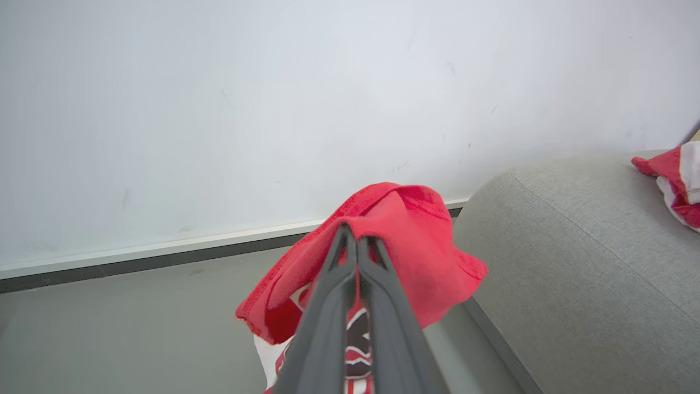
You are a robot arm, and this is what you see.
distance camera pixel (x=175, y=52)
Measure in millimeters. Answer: 385 millimeters
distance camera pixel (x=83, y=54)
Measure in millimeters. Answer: 349 millimeters
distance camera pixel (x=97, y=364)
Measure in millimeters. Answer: 444 millimeters
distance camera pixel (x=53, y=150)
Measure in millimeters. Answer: 403 millimeters
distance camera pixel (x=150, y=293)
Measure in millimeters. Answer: 558 millimeters
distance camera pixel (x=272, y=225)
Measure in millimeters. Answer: 652 millimeters
